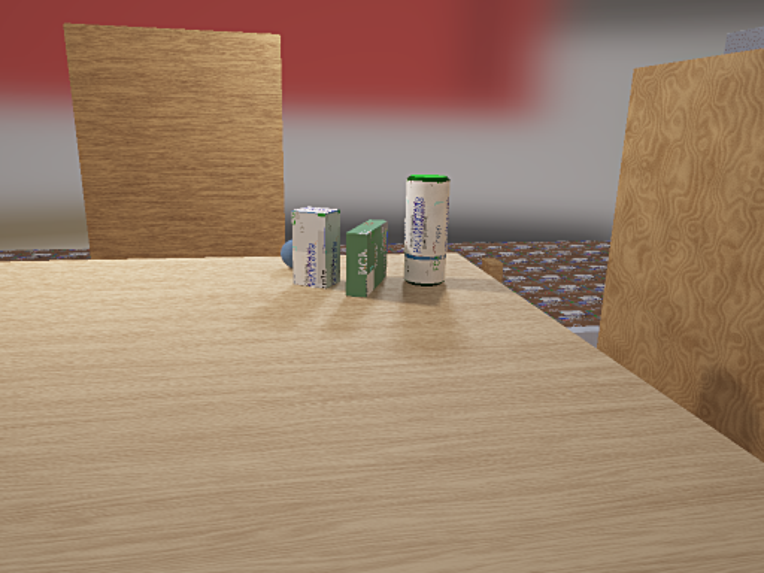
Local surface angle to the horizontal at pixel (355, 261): 90°
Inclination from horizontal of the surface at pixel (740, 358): 90°
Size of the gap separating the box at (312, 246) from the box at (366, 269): 2.5cm
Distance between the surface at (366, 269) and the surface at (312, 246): 7.9cm
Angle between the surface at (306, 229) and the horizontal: 90°
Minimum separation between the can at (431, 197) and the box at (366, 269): 2.5cm
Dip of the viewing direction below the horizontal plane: 16°
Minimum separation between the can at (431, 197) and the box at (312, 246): 8.1cm
